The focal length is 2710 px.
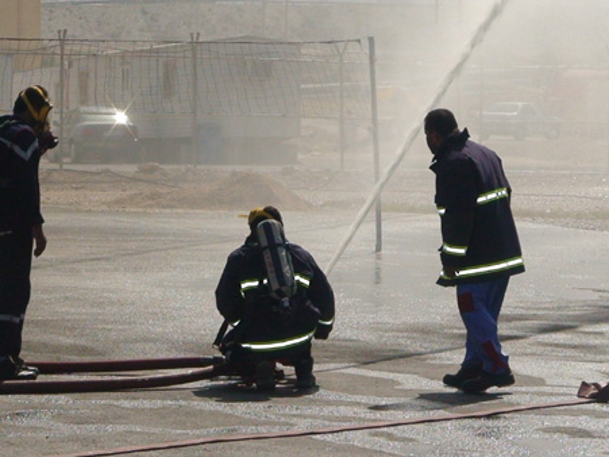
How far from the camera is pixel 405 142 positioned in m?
21.9

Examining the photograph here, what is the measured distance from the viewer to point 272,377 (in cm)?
1556

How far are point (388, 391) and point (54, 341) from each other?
3.95 metres

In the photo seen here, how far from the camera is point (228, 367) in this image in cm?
1575

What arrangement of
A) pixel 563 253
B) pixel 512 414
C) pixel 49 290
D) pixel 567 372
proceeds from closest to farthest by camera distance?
pixel 512 414 → pixel 567 372 → pixel 49 290 → pixel 563 253

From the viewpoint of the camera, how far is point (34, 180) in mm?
15481

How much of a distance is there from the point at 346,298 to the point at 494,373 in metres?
8.45

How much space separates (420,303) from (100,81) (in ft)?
162

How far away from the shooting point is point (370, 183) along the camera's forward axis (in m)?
58.5

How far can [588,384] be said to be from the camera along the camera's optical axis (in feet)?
50.2

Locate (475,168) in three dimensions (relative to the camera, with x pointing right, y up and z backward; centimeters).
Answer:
(102, 36, -1614)

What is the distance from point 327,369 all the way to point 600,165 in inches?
2274

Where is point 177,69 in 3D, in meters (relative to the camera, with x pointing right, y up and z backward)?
(-3.27, 4.09, -69.71)

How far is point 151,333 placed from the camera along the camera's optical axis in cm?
1997

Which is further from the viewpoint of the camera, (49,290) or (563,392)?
(49,290)

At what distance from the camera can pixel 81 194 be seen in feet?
167

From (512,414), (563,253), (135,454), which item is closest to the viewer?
(135,454)

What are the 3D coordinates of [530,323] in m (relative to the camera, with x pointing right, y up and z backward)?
(1.80, -0.76, -21.62)

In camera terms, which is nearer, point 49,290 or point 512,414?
point 512,414

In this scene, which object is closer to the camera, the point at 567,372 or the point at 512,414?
the point at 512,414

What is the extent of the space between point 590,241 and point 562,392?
20.3 m

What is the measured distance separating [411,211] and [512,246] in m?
29.0

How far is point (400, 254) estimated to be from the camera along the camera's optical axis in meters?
31.8
